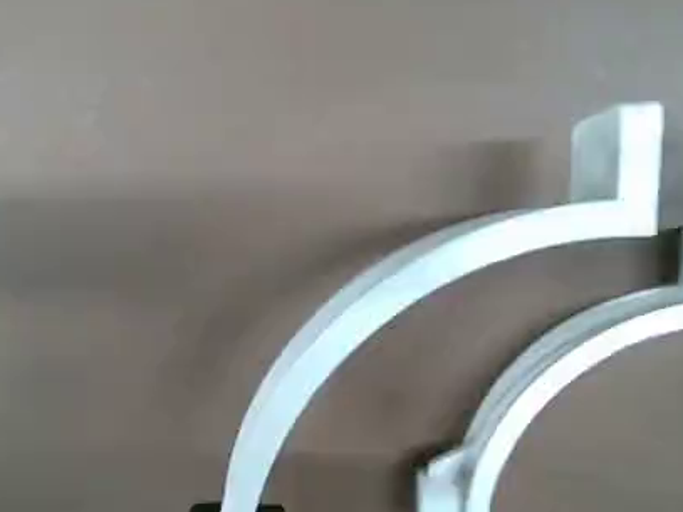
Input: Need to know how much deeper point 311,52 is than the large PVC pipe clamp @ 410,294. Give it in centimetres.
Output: That's about 4.0 centimetres.
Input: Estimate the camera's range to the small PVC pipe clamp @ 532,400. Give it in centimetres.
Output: The small PVC pipe clamp @ 532,400 sits about 15.8 centimetres away.
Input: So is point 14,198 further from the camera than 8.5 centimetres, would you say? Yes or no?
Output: yes
